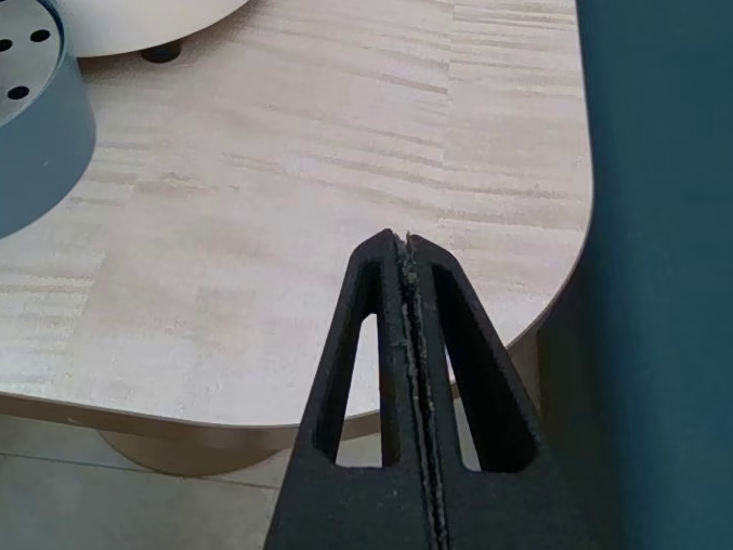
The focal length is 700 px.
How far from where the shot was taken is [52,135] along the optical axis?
0.269 meters

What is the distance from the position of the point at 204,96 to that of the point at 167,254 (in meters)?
0.094

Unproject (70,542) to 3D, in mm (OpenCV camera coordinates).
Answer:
(-410, 370, 936)

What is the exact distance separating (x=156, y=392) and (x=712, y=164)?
70.3cm

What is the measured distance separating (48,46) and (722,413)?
572 mm

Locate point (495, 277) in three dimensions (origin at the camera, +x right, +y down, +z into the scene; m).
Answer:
(0.051, 0.001, 0.284)

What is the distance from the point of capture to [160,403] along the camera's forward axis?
0.786 feet

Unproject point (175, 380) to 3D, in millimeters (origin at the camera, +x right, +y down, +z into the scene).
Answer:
(-68, 37, 245)

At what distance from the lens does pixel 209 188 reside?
29.8cm

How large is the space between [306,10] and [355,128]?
9.3 cm

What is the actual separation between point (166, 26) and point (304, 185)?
0.344 ft

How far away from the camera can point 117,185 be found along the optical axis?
29.5 centimetres

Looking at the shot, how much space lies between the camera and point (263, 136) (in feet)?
1.044

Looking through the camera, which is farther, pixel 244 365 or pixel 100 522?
pixel 100 522

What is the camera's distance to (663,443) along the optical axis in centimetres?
57.9

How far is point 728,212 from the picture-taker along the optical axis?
72.5cm

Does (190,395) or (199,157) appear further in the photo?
(199,157)

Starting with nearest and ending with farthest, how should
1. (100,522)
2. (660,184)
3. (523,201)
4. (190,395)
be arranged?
(190,395)
(523,201)
(660,184)
(100,522)

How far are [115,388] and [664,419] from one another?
48.9 cm

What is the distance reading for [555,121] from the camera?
1.107ft

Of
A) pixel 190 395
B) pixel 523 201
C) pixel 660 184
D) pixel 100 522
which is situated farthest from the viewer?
pixel 100 522

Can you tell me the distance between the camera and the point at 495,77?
0.352m

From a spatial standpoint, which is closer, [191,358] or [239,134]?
[191,358]
